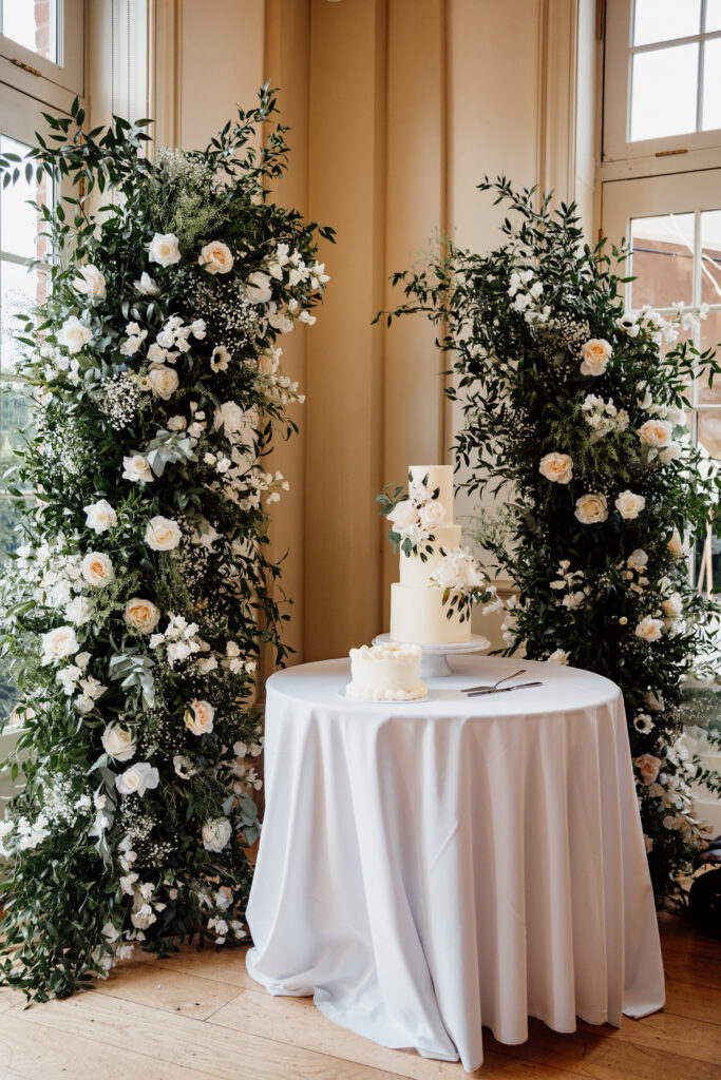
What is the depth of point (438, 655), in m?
2.606
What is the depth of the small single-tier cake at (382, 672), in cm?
231.2
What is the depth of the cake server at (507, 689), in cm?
239.6
